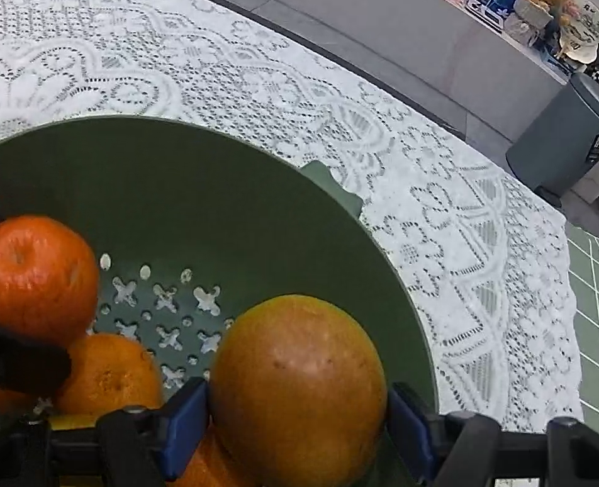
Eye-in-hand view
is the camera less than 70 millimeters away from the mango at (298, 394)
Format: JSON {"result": false}
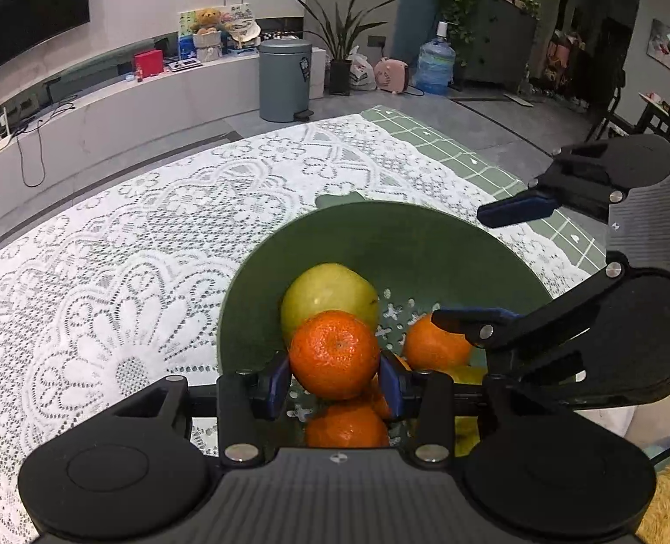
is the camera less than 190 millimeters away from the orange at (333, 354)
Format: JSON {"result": true}
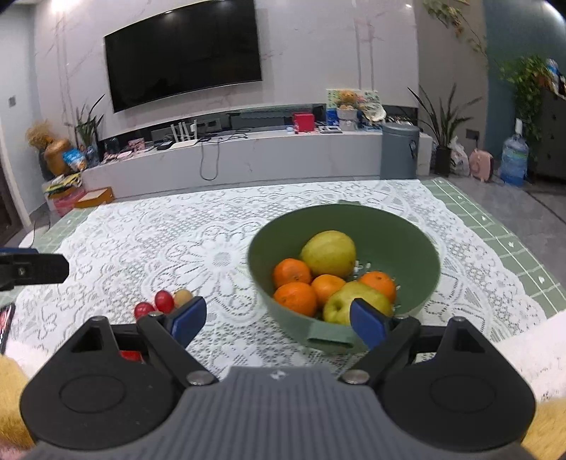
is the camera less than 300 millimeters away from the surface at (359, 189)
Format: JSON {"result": false}
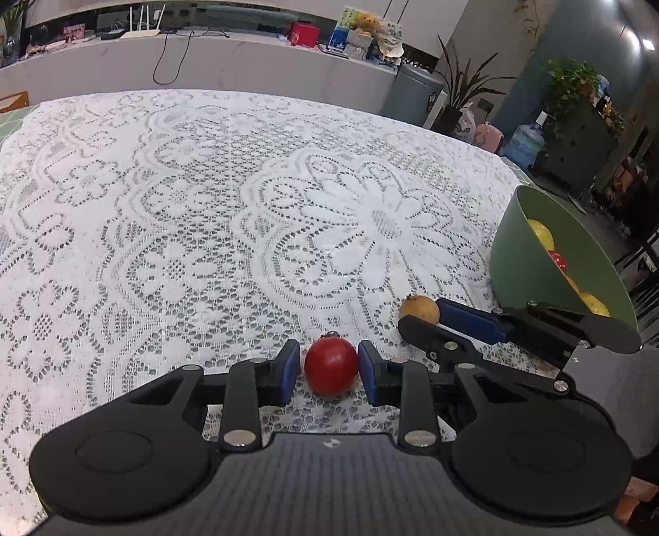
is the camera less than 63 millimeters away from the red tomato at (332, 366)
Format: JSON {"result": false}
